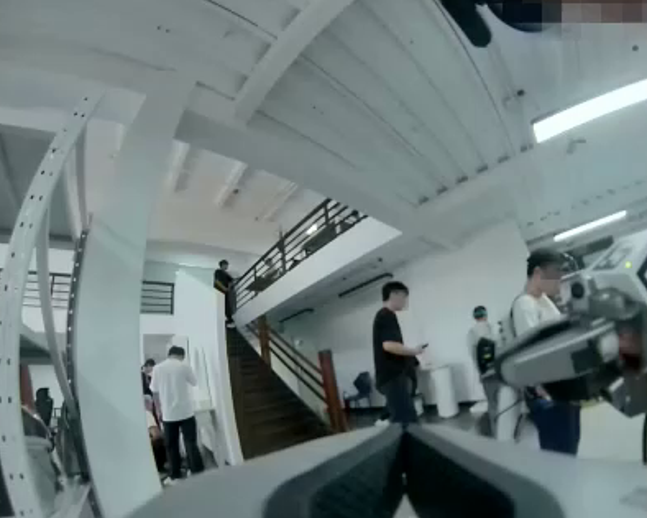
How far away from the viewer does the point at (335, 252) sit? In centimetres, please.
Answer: 379.4 cm or so.
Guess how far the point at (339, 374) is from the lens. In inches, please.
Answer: Estimated at 188.6 in.
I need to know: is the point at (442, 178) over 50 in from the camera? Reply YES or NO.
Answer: YES
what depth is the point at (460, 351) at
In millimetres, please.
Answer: Maybe 3184 mm.
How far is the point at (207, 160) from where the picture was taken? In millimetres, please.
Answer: It's 5427 mm away.
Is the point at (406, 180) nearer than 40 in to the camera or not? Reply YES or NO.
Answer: NO
